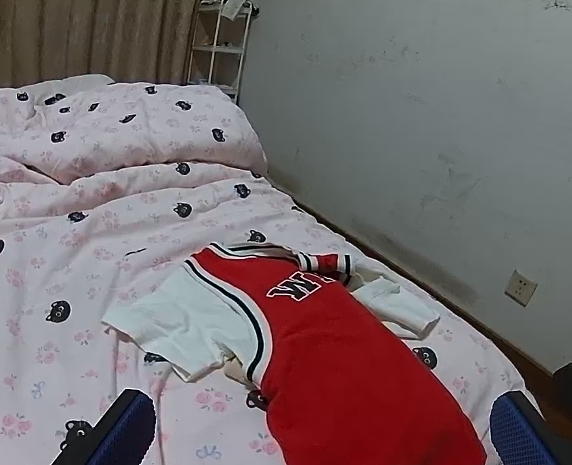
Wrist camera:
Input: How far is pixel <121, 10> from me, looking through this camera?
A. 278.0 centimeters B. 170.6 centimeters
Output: B
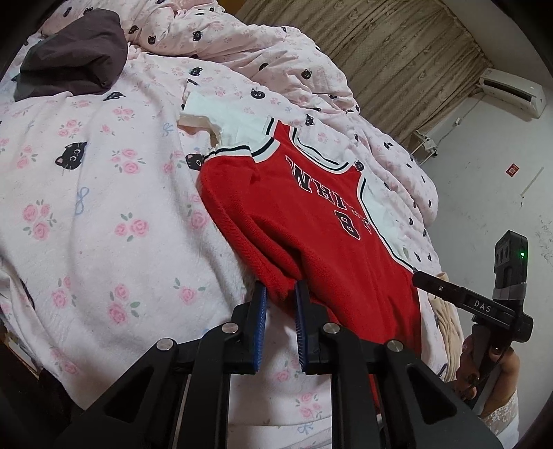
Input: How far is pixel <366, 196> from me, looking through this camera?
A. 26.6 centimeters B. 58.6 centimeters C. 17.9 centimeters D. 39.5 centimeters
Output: D
